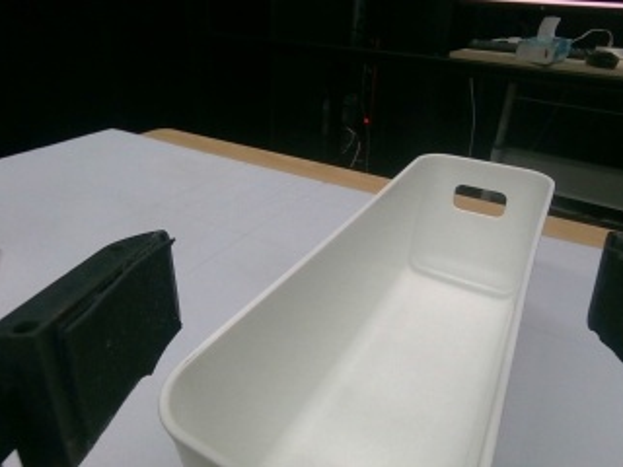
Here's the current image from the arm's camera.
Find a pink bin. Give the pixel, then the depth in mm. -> No pink bin in view
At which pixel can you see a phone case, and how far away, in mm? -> Phone case not found
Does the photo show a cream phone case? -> No
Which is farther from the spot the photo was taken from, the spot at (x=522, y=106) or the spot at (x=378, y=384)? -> The spot at (x=522, y=106)
